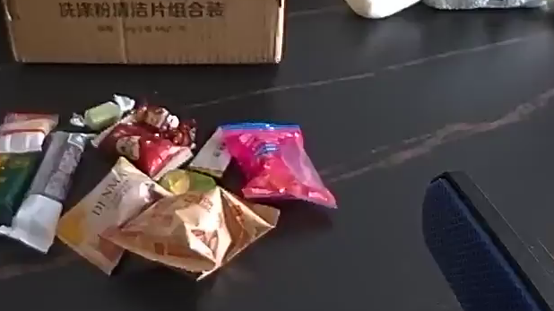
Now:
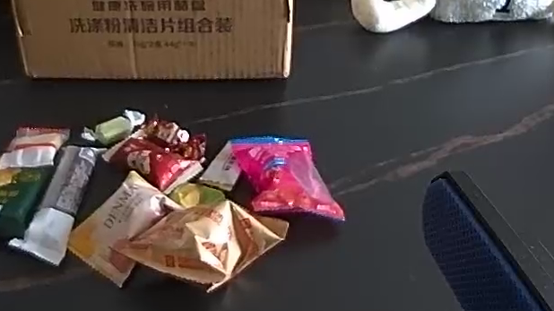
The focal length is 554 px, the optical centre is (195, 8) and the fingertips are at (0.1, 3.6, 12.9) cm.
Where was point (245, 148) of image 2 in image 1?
[235, 134]
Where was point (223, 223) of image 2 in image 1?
[213, 210]
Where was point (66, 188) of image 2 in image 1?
[55, 174]
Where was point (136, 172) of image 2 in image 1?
[125, 158]
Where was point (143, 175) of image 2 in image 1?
[133, 161]
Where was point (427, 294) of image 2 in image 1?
[420, 283]
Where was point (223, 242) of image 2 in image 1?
[213, 229]
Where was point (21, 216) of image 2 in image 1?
[8, 203]
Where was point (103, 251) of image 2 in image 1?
[92, 239]
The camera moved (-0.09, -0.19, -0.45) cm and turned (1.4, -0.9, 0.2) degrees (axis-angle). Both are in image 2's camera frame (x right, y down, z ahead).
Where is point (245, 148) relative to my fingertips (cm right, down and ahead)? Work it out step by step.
Same point in image 1: (235, 134)
Lens distortion: small
With the camera's turn undone = (235, 134) rotated by (-1.4, 0.9, -0.2) degrees = (244, 148)
Shift in x = 244 − 245 = -1 px, too small to triangulate
Depth ≈ 35.8 cm
Right of the camera ≈ 3.3 cm
Down from the camera ≈ 9.3 cm
From the fingertips = (right, down, depth) − fingertips = (3.3, 9.3, 35.8) − (0.1, 3.6, 12.9) = (3.2, 5.7, 22.9) cm
Between the fingers? no
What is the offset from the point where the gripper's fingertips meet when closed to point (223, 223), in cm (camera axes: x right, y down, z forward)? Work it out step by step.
Same point in image 1: (213, 210)
Lens distortion: too large to triangulate
Depth ≈ 27.5 cm
Right of the camera ≈ 1.5 cm
Down from the camera ≈ 11.3 cm
From the fingertips = (right, down, depth) − fingertips = (1.5, 11.3, 27.5) − (0.1, 3.6, 12.9) = (1.4, 7.7, 14.6) cm
Between the fingers? no
